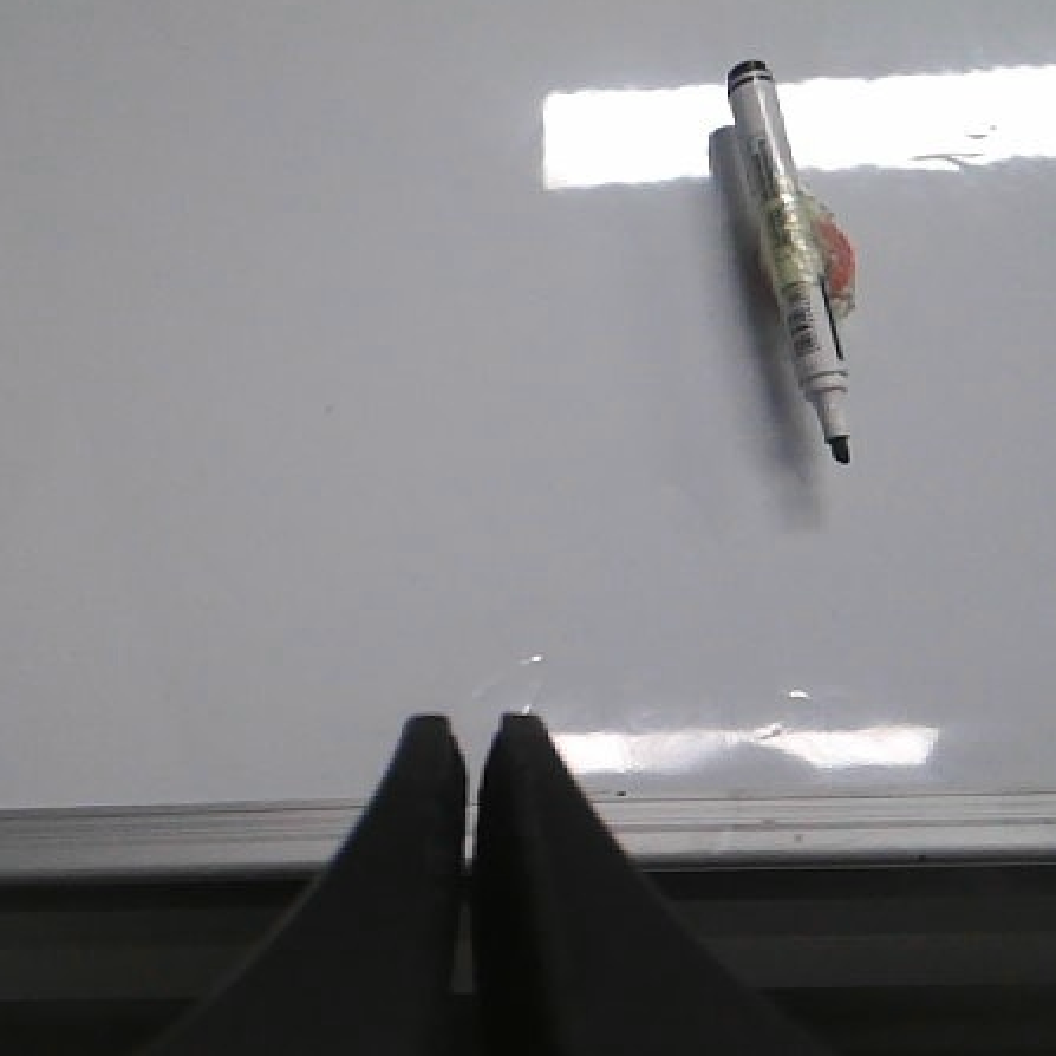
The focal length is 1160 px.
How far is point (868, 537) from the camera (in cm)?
35.3
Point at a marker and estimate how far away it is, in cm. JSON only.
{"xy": [794, 265], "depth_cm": 35.5}
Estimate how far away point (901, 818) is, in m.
0.33
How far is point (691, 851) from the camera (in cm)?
32.4
